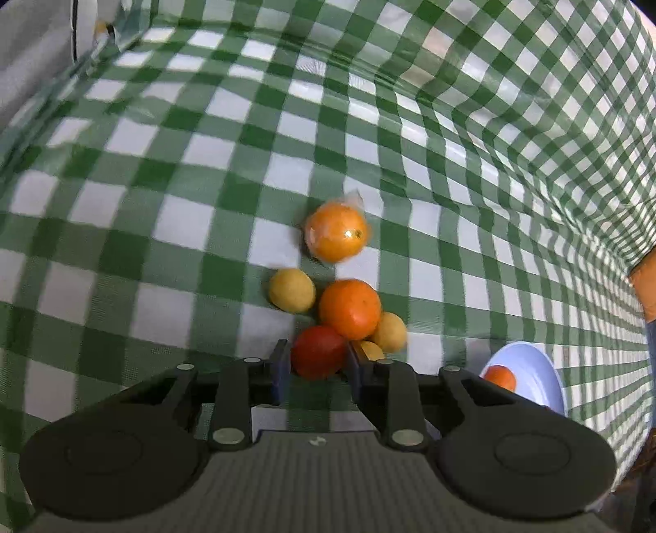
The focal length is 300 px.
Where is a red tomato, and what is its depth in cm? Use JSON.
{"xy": [319, 352], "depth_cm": 14.4}
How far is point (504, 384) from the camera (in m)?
0.192
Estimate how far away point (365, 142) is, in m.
0.265
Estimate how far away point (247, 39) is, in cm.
25.9
